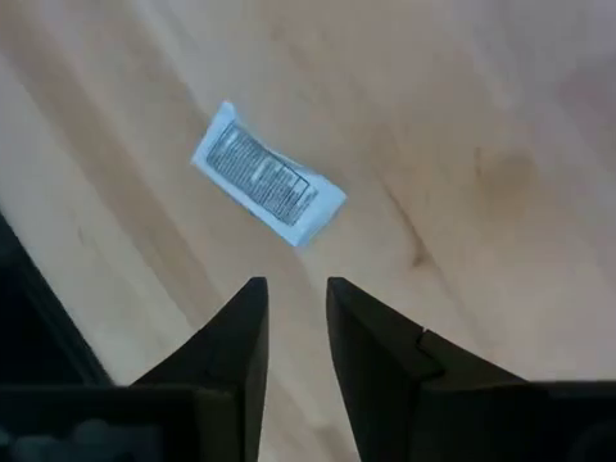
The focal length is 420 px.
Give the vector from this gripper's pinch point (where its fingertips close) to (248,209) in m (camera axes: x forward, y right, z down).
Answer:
(0.068, -0.025, -0.027)

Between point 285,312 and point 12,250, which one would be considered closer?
point 285,312

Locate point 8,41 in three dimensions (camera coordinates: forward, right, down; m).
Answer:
(0.191, -0.148, -0.094)

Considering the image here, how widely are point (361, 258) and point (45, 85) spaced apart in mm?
171

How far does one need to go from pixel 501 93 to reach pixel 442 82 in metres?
0.019

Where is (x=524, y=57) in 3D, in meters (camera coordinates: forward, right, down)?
(0.140, 0.068, -0.055)

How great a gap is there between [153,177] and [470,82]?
13.5 centimetres

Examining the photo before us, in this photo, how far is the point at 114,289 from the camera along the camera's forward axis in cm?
21.3

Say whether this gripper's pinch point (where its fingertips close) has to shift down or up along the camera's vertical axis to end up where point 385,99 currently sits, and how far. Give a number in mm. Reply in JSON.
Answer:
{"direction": "up", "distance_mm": 66}

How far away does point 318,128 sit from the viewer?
0.163m

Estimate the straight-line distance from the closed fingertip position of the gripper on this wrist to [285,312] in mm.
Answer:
82

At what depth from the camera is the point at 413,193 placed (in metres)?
0.160

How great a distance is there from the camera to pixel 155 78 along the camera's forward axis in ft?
0.575

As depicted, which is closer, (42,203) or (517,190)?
(517,190)

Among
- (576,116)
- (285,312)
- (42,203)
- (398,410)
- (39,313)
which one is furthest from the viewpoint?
(39,313)

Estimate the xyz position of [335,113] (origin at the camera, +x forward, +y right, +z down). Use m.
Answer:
(0.160, 0.010, -0.044)

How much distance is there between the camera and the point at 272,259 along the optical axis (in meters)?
0.183

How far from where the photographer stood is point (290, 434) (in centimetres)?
20.9

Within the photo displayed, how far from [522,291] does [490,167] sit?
4.7cm

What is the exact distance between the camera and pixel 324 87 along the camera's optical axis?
0.520 feet

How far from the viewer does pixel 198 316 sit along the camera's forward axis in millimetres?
203

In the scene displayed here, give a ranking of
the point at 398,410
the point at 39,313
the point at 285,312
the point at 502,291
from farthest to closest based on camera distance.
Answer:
the point at 39,313 > the point at 285,312 > the point at 502,291 > the point at 398,410

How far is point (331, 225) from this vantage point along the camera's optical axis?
17.2 cm

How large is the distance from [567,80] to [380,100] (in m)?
0.057

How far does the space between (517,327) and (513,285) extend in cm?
1.7

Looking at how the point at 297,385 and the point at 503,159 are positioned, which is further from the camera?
the point at 297,385

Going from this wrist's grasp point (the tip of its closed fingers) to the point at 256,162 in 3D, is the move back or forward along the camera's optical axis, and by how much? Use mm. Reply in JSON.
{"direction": "forward", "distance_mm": 58}
